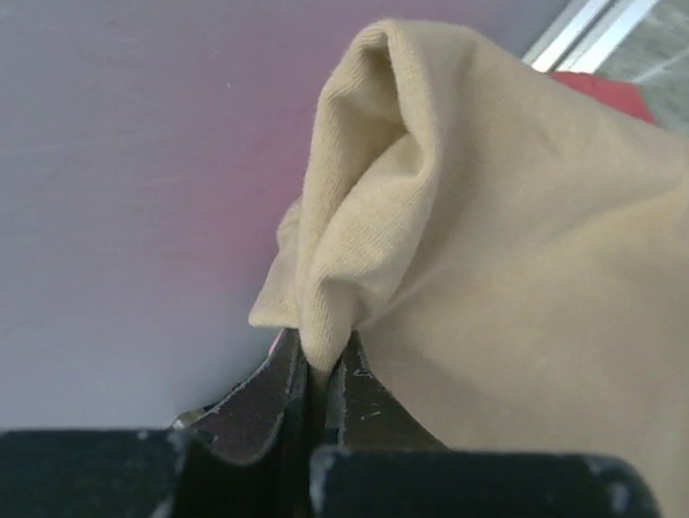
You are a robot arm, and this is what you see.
Seen from the camera, point 425,95 lies at a depth of 11.7 cm.
In terms of distance to the camera, between point 217,245 and point 630,247 the larger belongs to point 217,245.
Point 640,13 sits 26.7 cm from the camera.
